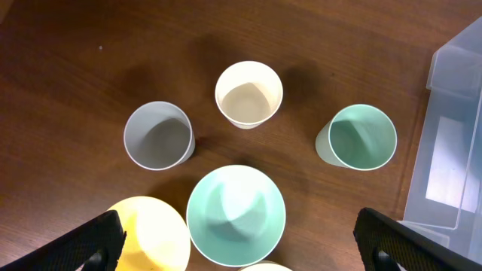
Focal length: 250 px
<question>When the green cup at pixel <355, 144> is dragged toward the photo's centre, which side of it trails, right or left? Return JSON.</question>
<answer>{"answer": "right"}</answer>
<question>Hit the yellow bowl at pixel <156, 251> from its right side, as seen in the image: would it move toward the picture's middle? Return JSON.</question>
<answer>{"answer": "no"}</answer>
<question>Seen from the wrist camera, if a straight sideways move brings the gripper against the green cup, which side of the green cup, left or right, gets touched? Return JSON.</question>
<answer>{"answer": "left"}</answer>
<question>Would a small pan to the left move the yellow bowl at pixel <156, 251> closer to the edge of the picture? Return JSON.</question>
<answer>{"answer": "no"}</answer>
